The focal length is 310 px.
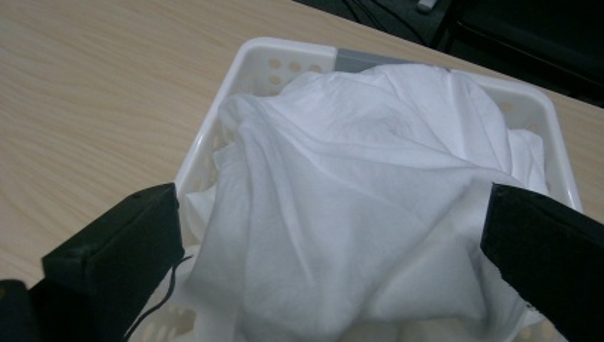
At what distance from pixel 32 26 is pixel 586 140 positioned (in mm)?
596

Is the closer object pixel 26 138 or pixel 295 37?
pixel 26 138

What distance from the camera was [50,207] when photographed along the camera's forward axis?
0.793 ft

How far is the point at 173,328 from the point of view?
0.18 meters

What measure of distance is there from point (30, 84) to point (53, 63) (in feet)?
0.11

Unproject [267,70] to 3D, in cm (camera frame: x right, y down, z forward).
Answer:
(-2.5, -7.3, 22.7)

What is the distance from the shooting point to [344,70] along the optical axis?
0.22 m

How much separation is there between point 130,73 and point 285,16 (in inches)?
7.44

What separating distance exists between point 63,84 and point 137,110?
0.09m

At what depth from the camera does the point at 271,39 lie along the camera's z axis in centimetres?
21.9

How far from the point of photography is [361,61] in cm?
20.9

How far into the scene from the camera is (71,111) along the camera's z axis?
0.954ft

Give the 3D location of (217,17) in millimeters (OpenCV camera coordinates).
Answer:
(-101, -184, 370)

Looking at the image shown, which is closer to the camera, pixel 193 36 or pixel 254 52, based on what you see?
pixel 254 52

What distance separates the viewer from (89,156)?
10.50 inches

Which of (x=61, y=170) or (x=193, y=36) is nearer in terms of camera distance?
(x=61, y=170)

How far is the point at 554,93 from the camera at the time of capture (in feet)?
1.06

